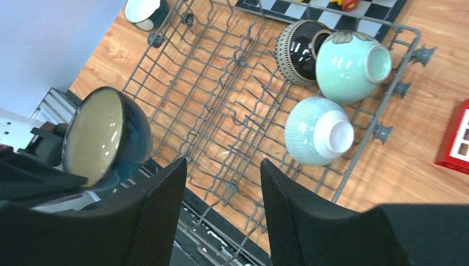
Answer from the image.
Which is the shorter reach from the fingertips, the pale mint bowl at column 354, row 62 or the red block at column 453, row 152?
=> It's the pale mint bowl.
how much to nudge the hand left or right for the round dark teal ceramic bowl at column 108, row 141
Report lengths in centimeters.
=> That's 13.3 cm to the left.
